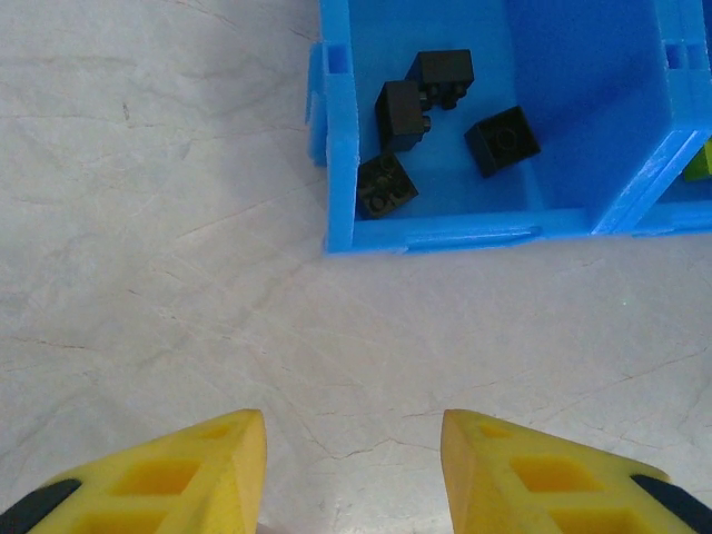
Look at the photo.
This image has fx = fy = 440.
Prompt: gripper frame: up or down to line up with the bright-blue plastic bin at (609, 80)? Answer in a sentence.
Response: It's up.

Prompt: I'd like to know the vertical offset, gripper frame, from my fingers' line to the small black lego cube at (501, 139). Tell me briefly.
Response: Estimate: 0.026 m up.

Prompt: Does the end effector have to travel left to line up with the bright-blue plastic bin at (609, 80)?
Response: no

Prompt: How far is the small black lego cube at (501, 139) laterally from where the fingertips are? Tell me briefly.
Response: Maybe 0.092 m to the right.

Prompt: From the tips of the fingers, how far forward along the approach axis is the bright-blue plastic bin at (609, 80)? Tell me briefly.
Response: About 0.153 m.

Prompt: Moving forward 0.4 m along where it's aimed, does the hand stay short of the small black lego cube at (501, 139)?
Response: no

